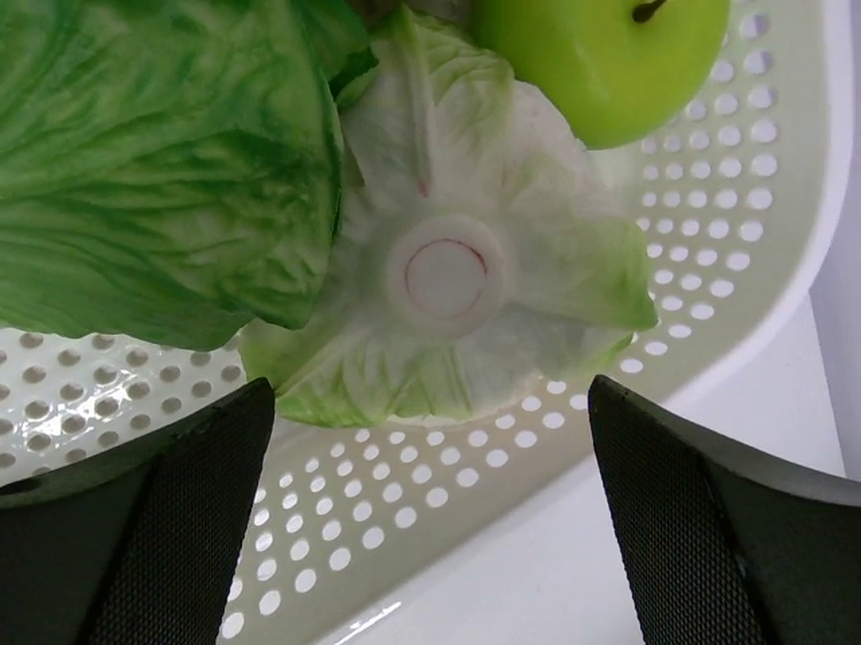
Quick one: fingertip distance to the apple? (Unit: m) Return JSON.
=> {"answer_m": 0.111}
What's the along-axis gap between the gripper tips and the basket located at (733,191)? (Unit: m) Return JSON.
=> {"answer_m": 0.076}
Must the end effector translate rightward to align with the basket? Return JSON.
=> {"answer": true}
